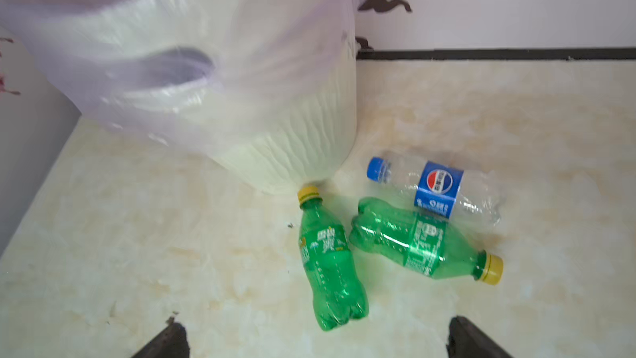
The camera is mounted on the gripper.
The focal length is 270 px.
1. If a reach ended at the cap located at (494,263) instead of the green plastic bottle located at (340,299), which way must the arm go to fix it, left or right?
left
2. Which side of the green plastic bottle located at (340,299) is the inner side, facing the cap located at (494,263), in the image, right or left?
right
